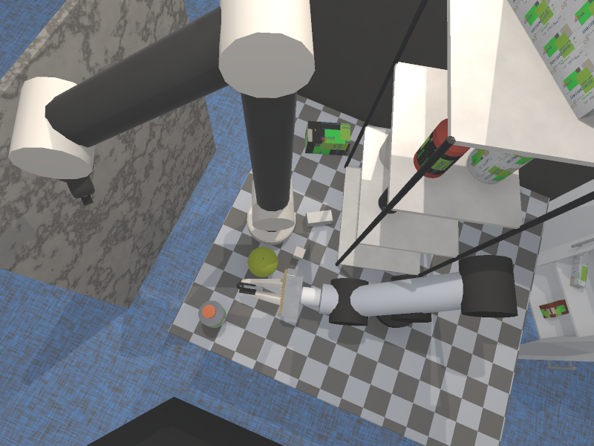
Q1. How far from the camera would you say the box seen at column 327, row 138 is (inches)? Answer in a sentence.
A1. Measured from the camera, the box seen at column 327, row 138 is 45 in away.

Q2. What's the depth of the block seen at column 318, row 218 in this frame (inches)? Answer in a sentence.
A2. The distance from the camera to the block seen at column 318, row 218 comes out to 43 in.

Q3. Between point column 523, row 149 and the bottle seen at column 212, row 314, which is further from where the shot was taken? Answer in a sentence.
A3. Of the bottle seen at column 212, row 314 and point column 523, row 149, the camera is farther from the bottle seen at column 212, row 314.

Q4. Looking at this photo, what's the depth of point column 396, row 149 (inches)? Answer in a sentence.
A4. The z-distance from the camera to point column 396, row 149 is 27 in.

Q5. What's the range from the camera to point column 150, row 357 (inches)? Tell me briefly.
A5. The scene depth at point column 150, row 357 is 64 in.

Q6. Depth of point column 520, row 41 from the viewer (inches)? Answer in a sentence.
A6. Point column 520, row 41 has a depth from the camera of 20 in.

